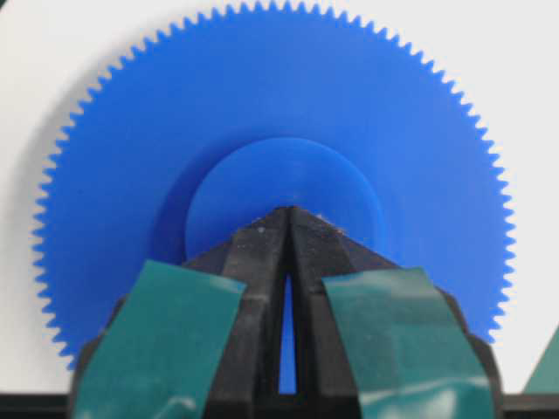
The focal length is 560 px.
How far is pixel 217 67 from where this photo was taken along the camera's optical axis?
0.15 meters

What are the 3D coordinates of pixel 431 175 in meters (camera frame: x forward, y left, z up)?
(0.158, -0.046, 0.009)

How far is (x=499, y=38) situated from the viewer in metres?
0.15

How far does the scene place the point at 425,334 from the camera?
72 mm

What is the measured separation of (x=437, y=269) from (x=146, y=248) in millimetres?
83

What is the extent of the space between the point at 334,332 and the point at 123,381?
28 mm

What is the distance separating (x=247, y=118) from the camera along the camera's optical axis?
15.5 centimetres

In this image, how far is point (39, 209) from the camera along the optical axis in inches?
5.53

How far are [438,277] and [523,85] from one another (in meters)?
0.06

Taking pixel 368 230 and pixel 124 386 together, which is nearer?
pixel 124 386

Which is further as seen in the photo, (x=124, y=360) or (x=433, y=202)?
(x=433, y=202)

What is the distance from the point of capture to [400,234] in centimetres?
15.9

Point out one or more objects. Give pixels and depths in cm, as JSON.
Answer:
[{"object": "large gear", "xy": [262, 105], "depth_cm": 15.5}]

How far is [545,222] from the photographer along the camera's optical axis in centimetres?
15.5

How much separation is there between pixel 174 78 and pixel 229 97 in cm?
1.6

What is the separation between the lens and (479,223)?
0.522ft

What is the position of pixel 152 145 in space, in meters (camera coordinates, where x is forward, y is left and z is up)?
(0.153, 0.032, 0.017)
